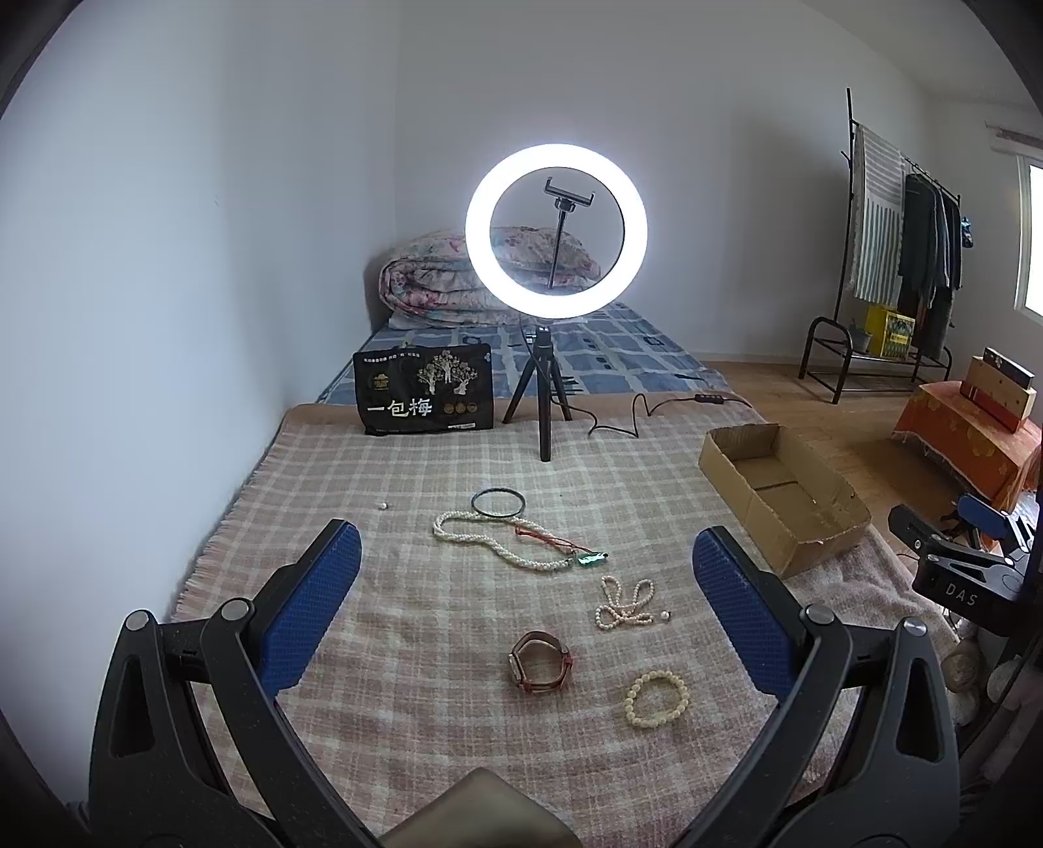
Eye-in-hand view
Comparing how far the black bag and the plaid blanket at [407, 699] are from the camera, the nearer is the plaid blanket.
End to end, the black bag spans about 0.232m.
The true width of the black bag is 0.143m.
